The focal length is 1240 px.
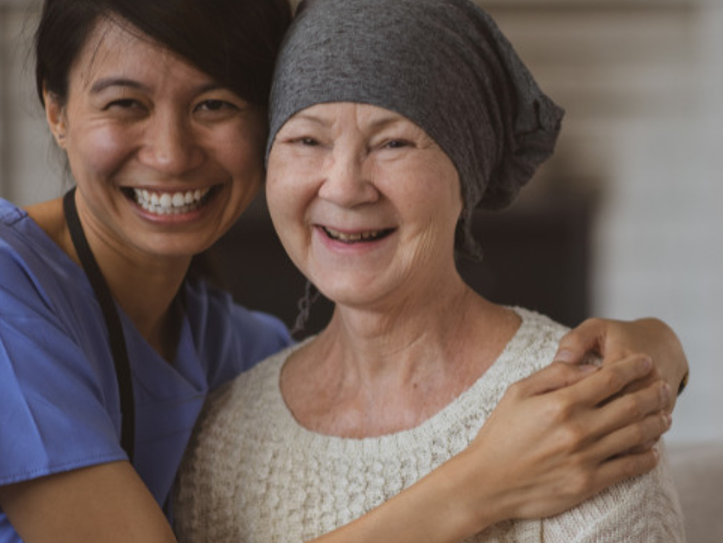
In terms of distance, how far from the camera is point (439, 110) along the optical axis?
3.74 feet

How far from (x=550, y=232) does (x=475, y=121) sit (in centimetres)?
291

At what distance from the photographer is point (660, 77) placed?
3.99 metres

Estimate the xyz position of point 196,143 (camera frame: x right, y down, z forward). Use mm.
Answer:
(-165, -128, 1275)

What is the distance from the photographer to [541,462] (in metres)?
1.05

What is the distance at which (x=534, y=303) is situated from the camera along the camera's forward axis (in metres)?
4.03

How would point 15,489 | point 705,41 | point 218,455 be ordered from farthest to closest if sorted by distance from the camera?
point 705,41 > point 218,455 > point 15,489

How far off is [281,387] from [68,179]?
0.43 m

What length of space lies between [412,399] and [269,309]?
2.85 metres

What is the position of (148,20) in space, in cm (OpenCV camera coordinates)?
(-20, -24, 122)

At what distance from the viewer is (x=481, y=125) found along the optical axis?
1.18m

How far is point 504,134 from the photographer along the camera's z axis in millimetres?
1228

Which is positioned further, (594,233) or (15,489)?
(594,233)

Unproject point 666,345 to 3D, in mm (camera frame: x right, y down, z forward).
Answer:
(315, 76, 1261)

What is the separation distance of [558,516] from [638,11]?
3.14 meters

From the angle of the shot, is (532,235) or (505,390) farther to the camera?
(532,235)

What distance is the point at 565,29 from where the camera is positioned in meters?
3.97

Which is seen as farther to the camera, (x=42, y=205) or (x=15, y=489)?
(x=42, y=205)

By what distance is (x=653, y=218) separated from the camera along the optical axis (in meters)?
4.02

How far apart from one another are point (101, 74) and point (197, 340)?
0.36 metres

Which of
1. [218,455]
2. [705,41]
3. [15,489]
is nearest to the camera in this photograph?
[15,489]

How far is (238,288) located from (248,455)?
8.65 ft

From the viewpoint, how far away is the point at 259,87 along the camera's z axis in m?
1.27
